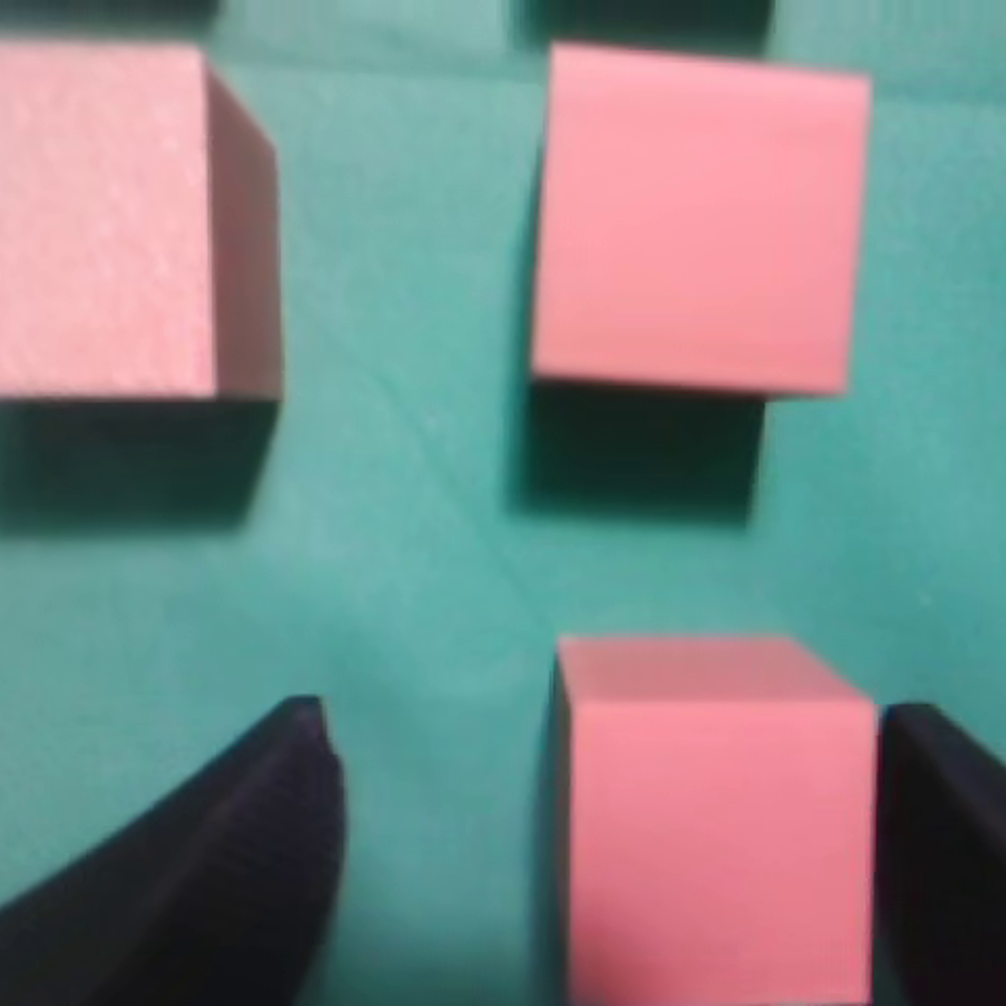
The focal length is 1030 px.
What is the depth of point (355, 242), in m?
0.122
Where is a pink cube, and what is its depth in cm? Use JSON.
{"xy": [719, 805], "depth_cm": 9.7}
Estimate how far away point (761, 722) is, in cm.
9.7
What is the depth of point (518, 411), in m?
0.125
